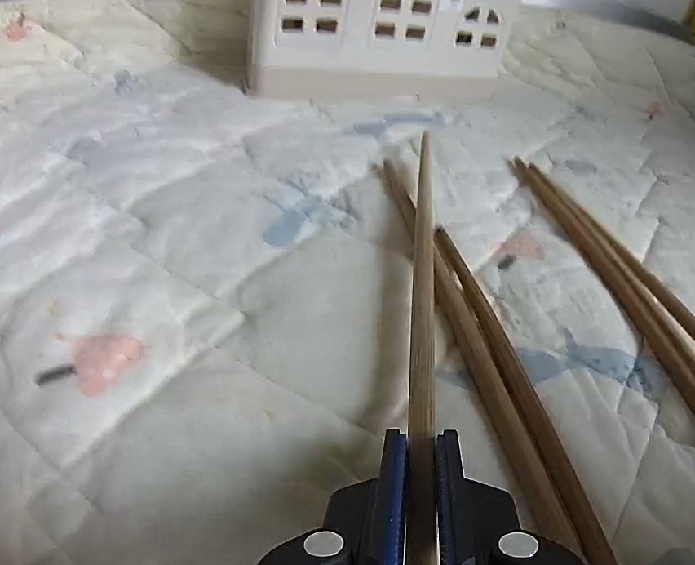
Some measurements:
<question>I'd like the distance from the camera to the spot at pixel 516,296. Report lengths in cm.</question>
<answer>19.1</answer>
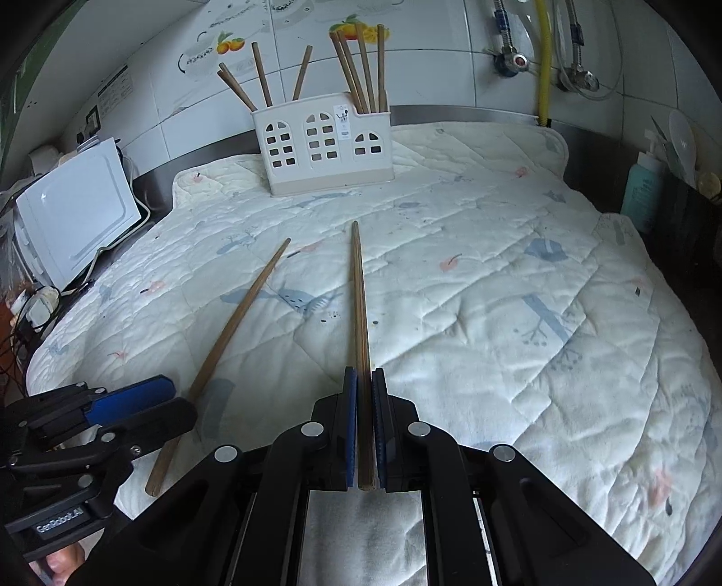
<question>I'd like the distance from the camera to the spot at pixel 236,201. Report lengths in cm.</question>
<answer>41.6</answer>
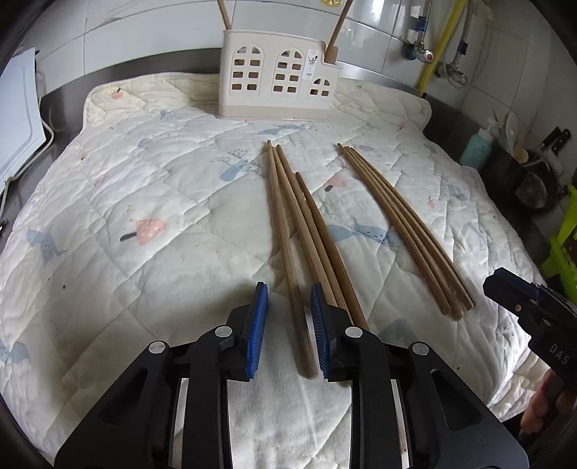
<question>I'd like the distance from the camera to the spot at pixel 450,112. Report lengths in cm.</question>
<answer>44.7</answer>
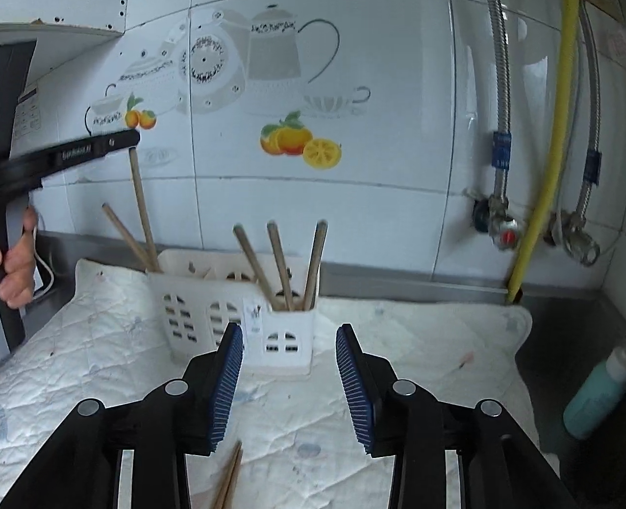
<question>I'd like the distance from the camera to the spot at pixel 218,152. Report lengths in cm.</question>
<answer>36.8</answer>
